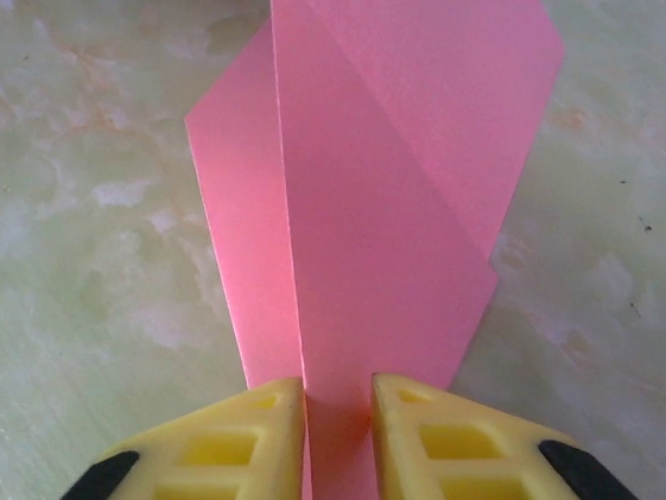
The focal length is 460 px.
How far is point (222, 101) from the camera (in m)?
0.142
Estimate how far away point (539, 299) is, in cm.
13.3
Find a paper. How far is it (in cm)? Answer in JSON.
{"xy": [361, 143], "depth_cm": 11.0}
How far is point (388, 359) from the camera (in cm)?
10.5
